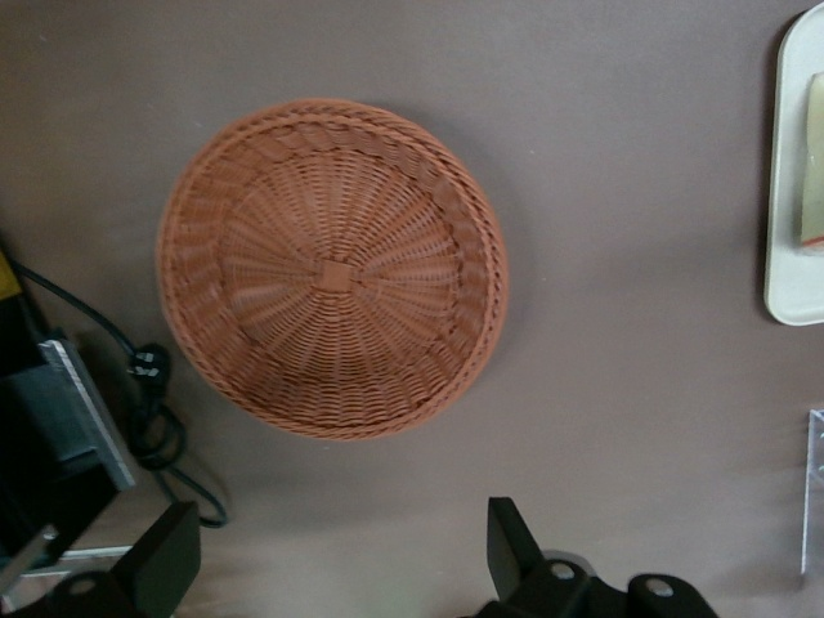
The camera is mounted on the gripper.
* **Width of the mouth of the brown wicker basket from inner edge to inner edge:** 26.4 centimeters
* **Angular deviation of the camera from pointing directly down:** 17 deg
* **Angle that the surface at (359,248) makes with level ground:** 2 deg
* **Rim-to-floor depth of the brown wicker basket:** 4.5 centimeters
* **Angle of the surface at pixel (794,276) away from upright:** 89 deg
